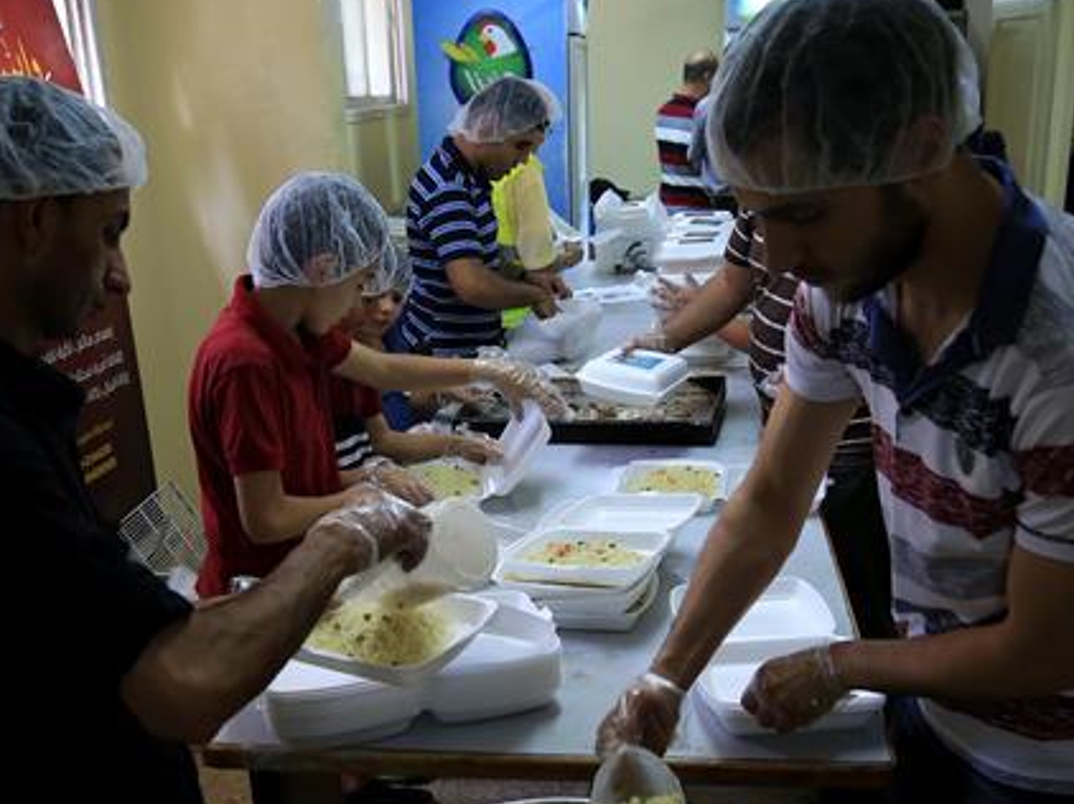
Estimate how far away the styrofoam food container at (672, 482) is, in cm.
272.7
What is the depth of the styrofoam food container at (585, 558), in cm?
203.5
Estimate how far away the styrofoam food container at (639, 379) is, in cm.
332.2
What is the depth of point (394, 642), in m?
1.69
